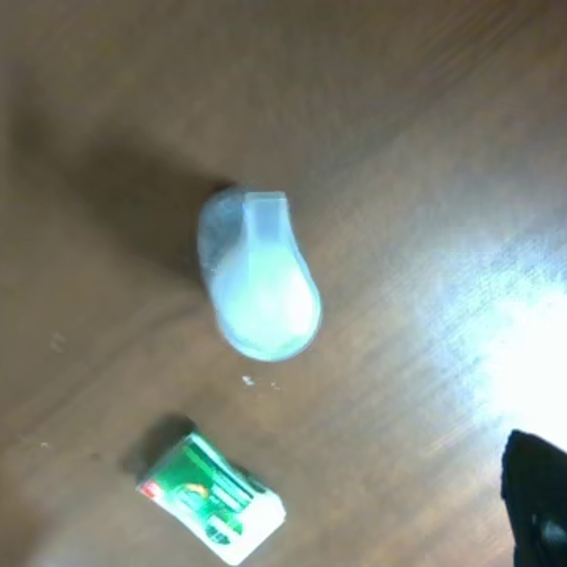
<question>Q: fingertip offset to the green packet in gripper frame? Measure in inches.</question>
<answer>left: 0.1; down: 7.9; forward: 6.9</answer>
